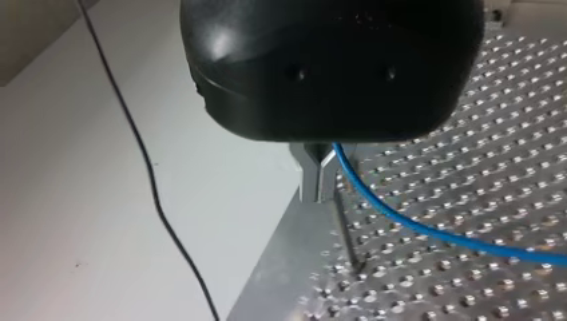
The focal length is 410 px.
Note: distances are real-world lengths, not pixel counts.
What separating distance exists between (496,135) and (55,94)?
80.79 inches

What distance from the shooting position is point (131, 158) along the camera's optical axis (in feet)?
4.96

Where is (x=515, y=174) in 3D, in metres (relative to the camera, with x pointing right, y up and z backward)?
(0.179, -0.001, -0.322)

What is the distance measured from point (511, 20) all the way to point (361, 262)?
1.059ft

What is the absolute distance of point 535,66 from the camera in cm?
38.9

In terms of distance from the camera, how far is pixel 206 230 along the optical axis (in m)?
1.22

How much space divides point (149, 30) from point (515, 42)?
2.01m

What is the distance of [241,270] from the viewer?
1.11 meters

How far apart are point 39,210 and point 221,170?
0.69 metres

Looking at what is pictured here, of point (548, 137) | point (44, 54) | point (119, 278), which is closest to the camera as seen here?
point (548, 137)

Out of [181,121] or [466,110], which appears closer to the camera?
[466,110]

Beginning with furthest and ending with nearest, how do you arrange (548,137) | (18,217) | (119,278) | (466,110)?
1. (18,217)
2. (119,278)
3. (466,110)
4. (548,137)

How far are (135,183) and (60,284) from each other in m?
0.39

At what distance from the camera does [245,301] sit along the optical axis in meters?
0.31

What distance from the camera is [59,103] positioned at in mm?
1864

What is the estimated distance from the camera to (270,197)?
124.0 cm

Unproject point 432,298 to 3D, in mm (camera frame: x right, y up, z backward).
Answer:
(99, -86, -278)

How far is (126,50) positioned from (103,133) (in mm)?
583

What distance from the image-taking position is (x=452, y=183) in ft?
1.08

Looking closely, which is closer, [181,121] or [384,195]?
[384,195]

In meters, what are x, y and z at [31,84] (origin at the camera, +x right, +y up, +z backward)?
(-1.280, 0.440, -2.032)

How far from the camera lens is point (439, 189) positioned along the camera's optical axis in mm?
330

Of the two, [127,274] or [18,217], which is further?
[18,217]
